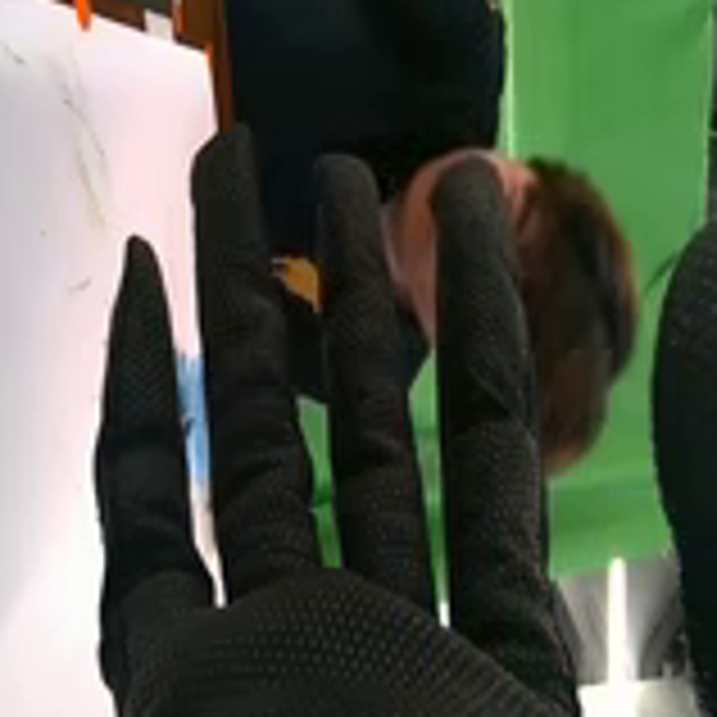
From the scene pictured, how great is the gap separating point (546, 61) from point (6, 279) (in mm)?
1431

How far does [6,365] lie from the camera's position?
0.534 feet

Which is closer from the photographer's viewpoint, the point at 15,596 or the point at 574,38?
the point at 15,596

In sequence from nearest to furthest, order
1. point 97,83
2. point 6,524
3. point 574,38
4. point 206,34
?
point 6,524, point 97,83, point 206,34, point 574,38

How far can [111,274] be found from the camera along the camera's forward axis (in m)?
0.233

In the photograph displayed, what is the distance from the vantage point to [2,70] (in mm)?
166

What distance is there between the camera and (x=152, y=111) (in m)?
0.286

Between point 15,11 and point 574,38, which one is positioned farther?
point 574,38

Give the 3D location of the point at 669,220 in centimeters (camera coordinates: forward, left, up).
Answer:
(153.1, -89.8, 22.7)

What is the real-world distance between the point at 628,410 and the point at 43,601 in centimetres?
172.5

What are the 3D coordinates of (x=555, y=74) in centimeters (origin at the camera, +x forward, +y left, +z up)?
(139.5, -52.6, 42.8)

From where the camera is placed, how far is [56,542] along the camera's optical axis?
0.604ft

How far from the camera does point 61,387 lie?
19.1cm

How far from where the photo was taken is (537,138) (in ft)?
4.729

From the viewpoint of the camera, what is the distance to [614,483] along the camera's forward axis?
1677mm

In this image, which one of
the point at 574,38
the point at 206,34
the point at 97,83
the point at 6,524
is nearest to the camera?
the point at 6,524

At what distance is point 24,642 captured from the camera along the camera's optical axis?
166 mm

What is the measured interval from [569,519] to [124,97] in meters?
1.675

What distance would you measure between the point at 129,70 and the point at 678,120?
62.50 inches

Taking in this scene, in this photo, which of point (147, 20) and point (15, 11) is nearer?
point (15, 11)

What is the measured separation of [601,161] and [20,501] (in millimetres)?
1565

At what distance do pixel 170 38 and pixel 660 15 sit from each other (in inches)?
56.80

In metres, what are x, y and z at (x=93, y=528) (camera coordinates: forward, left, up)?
(0.209, 0.112, -0.040)
